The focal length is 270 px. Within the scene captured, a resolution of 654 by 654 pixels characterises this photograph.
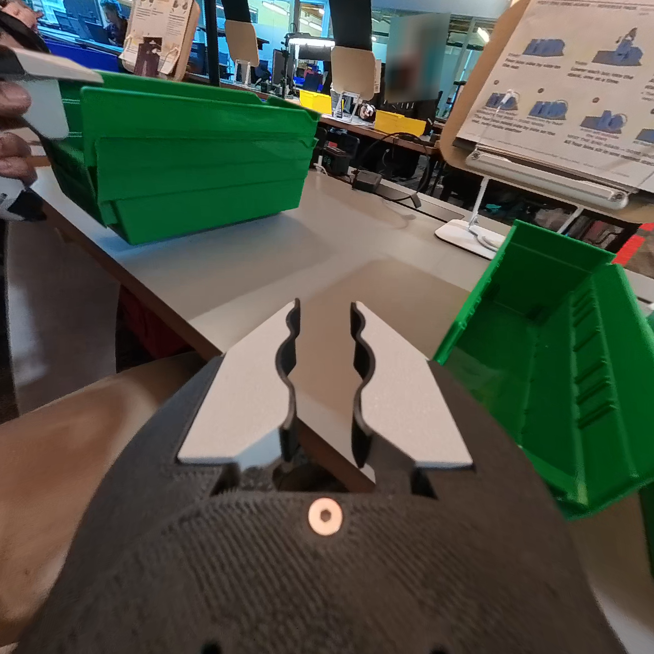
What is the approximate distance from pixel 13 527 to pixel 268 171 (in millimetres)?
423

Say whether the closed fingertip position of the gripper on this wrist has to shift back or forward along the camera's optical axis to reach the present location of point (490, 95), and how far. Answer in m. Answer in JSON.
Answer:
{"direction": "forward", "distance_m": 0.267}

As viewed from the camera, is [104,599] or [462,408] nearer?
[104,599]

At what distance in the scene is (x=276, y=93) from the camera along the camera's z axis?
2.152 meters

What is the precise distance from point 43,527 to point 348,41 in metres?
2.391

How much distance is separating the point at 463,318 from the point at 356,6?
2191 mm

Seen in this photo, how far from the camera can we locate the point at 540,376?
255mm

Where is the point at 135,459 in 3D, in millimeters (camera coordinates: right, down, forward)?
(-44, 30, 63)

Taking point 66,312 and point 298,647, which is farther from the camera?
point 66,312

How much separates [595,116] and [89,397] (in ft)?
2.362

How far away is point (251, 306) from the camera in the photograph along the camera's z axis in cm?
28.3

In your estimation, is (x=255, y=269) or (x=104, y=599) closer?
(x=104, y=599)

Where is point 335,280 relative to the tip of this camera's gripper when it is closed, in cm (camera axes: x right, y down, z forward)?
(1.1, -4.5, 19.6)

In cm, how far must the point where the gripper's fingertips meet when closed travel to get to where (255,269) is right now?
21.0

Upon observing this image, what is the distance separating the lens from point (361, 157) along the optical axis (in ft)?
6.643

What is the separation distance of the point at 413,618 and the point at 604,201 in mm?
530

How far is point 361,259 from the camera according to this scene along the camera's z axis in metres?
0.405

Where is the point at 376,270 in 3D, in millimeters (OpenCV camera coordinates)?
(71, -80, 389)

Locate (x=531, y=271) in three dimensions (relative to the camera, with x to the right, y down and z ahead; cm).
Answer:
(25.3, -6.8, 34.0)

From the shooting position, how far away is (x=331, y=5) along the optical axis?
61.26 inches

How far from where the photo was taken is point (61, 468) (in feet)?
0.791

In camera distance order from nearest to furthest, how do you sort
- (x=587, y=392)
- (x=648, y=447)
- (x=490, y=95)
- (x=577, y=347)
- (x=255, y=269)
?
(x=648, y=447) → (x=587, y=392) → (x=577, y=347) → (x=255, y=269) → (x=490, y=95)

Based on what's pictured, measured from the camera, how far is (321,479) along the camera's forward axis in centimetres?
20.0

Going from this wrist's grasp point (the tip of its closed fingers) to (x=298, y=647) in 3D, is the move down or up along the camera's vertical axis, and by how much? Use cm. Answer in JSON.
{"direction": "down", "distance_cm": 5.7}

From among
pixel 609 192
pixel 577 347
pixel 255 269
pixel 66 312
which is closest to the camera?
pixel 577 347

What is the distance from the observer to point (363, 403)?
0.252 feet

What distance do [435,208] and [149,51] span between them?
1027 mm
